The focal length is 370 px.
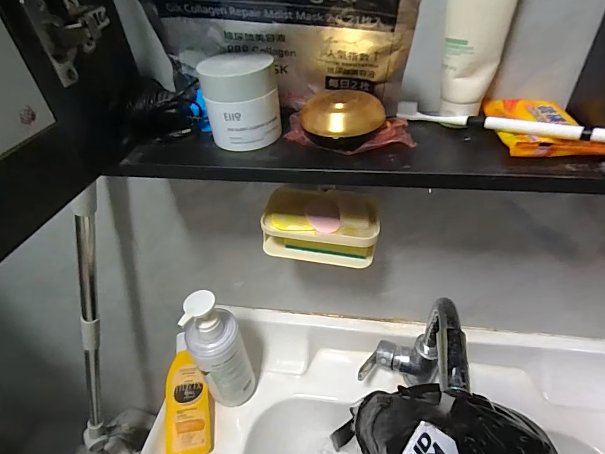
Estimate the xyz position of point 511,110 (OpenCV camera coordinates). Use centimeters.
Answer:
(20.1, -11.2, 35.2)

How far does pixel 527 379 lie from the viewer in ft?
1.971

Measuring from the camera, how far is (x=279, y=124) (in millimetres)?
370

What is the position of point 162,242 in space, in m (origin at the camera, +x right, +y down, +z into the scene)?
(-0.235, 0.026, 0.615)

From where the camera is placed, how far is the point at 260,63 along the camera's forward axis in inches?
13.13

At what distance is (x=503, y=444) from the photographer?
35.0 centimetres

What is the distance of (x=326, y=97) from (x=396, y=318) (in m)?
0.423

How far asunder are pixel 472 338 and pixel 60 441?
1500 millimetres

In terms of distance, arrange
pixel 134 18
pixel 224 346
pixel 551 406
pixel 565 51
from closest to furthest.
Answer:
pixel 565 51, pixel 134 18, pixel 224 346, pixel 551 406

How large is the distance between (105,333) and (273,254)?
2.176 feet

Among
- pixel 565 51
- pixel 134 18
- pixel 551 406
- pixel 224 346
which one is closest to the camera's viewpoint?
pixel 565 51

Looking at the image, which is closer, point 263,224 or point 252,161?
point 252,161

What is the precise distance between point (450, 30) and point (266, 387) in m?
0.598

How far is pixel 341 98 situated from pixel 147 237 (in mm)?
424

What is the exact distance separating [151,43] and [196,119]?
101mm

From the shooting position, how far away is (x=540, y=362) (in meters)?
0.599

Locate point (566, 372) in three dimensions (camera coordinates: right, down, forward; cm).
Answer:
(42.2, 23.4, 58.6)

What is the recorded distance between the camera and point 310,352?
0.671m

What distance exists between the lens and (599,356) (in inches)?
22.55

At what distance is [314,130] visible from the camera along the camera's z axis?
32.7 centimetres

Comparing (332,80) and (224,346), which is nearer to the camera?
(332,80)

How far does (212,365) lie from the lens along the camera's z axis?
1.705 ft

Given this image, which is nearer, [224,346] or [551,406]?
[224,346]
